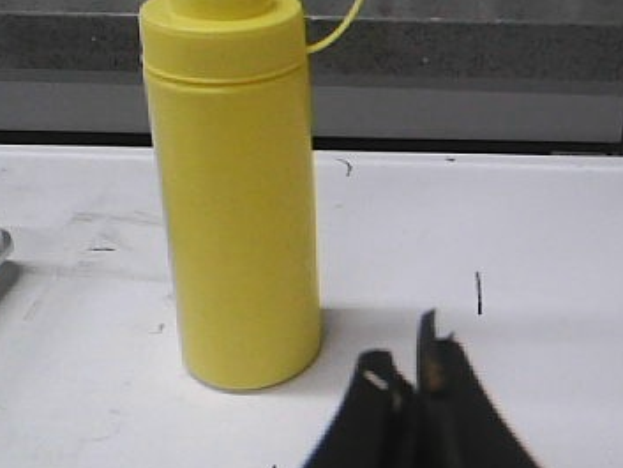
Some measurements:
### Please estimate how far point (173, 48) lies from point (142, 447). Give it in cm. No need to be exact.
Looks like 16cm.

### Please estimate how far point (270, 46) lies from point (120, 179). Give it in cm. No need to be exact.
Looks like 28cm.

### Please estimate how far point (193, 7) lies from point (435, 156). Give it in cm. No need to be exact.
Looks like 29cm.

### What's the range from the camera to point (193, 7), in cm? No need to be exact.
About 31cm from the camera.

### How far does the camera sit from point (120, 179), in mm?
About 572mm from the camera.

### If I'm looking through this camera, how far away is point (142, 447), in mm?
Its depth is about 363mm.

